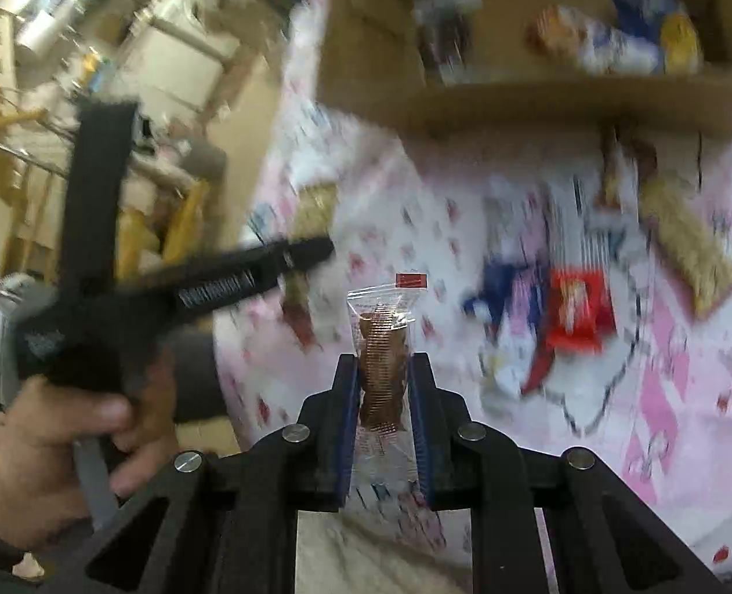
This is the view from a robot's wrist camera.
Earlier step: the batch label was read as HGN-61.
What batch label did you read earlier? The batch label was HGN-61.
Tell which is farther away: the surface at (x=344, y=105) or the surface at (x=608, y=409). surface at (x=344, y=105)
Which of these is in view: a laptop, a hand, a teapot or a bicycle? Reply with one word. Hand
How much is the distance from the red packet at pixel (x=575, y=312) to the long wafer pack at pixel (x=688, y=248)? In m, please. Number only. 0.076
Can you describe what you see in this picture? A gripper's two dark jaws hold a clear-wrapped brown snack over a patterned tablecloth with other packets and a box on it, while a hand grips another dark device at the left.
